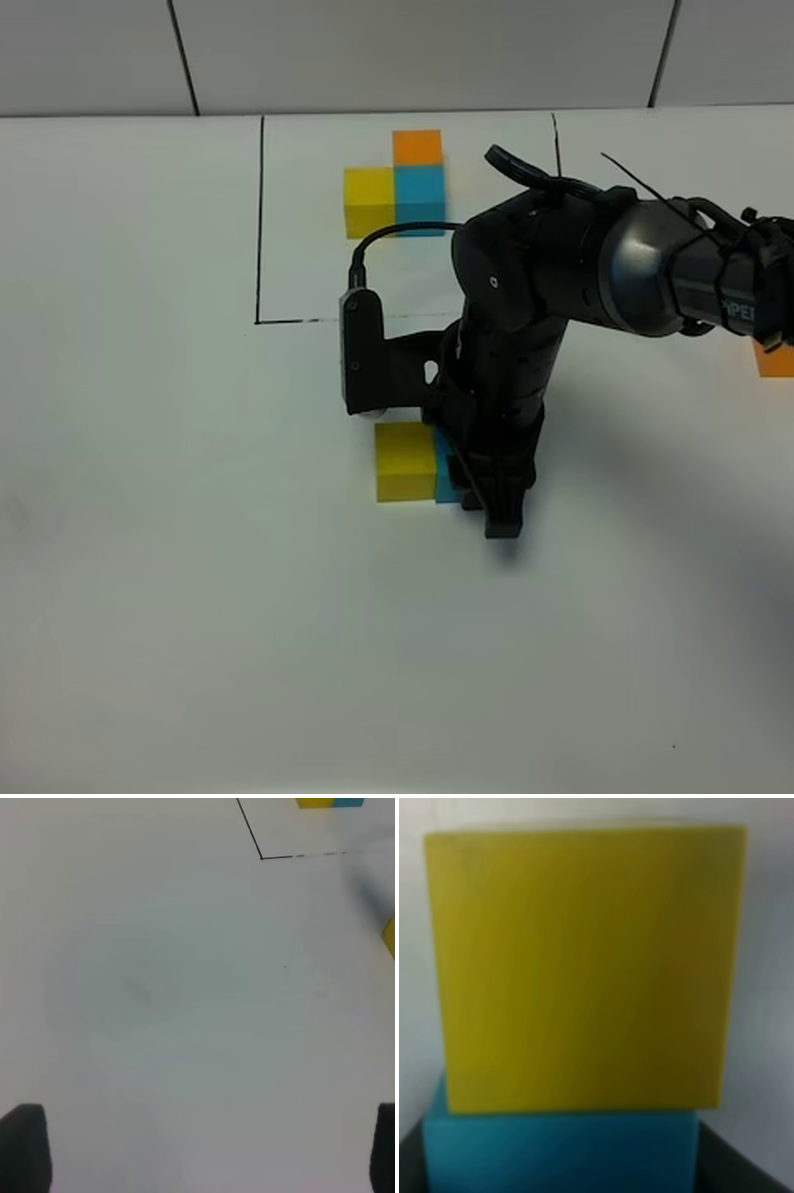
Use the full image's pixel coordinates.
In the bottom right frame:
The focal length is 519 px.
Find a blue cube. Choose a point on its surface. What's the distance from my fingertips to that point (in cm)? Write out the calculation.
Where the fingertips would meet: pixel (542, 1118), depth ≈ 12.0 cm
Blue cube: pixel (560, 1159), depth ≈ 8.5 cm
Forward = object depth - fingertip depth = 8.5 - 12.0 = -3.5 cm
Right of the fingertips ≈ 0.2 cm
Down from the fingertips ≈ -0.2 cm
Total distance = √(forward² + right² + down²) = √((-3.5)² + 0.2² + (-0.2)²) = 3.5 cm
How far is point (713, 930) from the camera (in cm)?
7.5
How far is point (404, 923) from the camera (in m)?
0.099
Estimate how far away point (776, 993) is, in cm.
10.6
